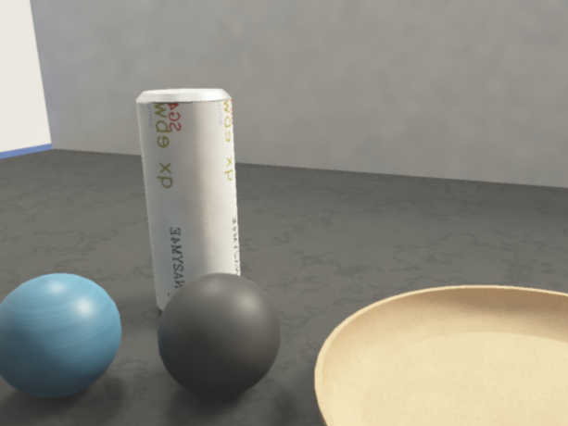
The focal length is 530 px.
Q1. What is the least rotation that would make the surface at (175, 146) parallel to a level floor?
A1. 90°

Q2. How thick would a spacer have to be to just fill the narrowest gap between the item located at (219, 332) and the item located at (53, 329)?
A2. 2.0 cm

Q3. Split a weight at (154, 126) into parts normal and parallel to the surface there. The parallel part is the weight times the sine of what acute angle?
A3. 90°

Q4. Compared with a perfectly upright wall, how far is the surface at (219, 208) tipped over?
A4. 0°

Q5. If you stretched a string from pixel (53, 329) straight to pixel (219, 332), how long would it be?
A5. 7.1 cm

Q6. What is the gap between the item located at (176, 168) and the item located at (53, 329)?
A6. 4.7 cm

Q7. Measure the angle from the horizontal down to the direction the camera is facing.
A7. 16°

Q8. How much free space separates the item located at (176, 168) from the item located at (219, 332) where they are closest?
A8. 4.0 cm

